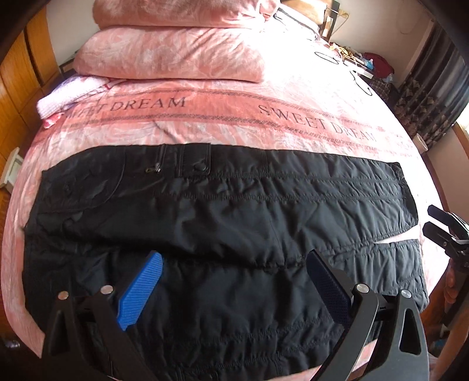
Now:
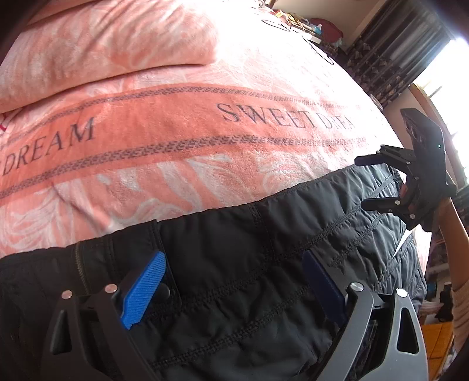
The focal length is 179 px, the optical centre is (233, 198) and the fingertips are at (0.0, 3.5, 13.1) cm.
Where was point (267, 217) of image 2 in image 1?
[268, 155]
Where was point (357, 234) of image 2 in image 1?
[340, 194]
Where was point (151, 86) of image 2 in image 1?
[221, 89]
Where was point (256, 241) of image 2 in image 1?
[259, 163]
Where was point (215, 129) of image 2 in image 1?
[253, 116]
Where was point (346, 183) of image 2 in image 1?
[336, 160]
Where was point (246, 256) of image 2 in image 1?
[251, 165]
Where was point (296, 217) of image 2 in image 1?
[288, 161]
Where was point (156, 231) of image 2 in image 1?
[209, 146]
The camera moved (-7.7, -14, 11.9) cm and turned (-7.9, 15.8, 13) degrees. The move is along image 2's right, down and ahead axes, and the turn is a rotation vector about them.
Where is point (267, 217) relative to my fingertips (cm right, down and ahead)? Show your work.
Match in image 1: (268, 155)
Lens distortion: small
With the camera's turn undone = (268, 155) rotated by (7.9, -15.8, -13) degrees = (205, 127)
Shift in y = 127 - 217 = -90 px
Pixels from centre = 127 - 198 = -71 px
Depth = (focal length * move down - pixels from centre * move ahead) / shift = (179 * (-14) - (-71) * 11.9) / (-90) = (-2506 - (-844.9)) / (-90) = -1661.1 / (-90) = 18.5 cm
Right of the camera = (x - centre x) * depth / focal length = (267 - 233) * 18.5 / 179 = 3.5 cm
Down from the camera = (y - centre y) * depth / focal length = (217 - 198) * 18.5 / 179 = 2.0 cm
From the fingertips = (right, down, depth) - fingertips = (3.5, 2.0, 18.5) - (0.0, 3.5, 13.1) = (3.5, -1.5, 5.4) cm
Between the fingers? no
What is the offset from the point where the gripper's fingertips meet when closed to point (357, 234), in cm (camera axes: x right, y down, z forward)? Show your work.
Match in image 1: (340, 194)
Lens distortion: too large to triangulate
Estimated depth: about 21.0 cm
Right of the camera: about 17.9 cm
Down from the camera: about 5.2 cm
From the fingertips = (right, down, depth) - fingertips = (17.9, 5.2, 21.0) - (0.0, 3.5, 13.1) = (17.9, 1.7, 7.9) cm
Between the fingers? no
